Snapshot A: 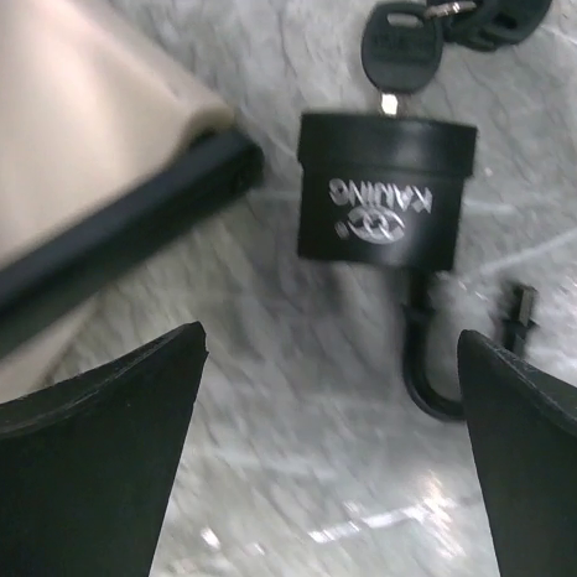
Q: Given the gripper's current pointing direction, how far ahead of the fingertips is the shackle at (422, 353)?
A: 1.0 centimetres
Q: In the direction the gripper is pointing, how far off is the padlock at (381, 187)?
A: 3.7 centimetres
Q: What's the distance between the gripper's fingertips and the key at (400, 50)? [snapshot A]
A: 9.5 centimetres
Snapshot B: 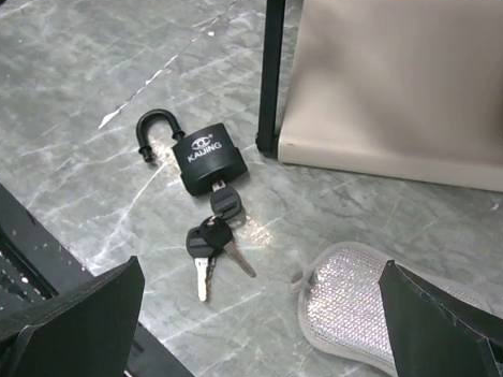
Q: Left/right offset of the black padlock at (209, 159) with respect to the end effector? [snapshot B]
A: left 5.3 centimetres
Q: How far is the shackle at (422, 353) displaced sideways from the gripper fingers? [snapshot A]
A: right 3.2 centimetres
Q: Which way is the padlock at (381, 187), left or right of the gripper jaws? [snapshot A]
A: right
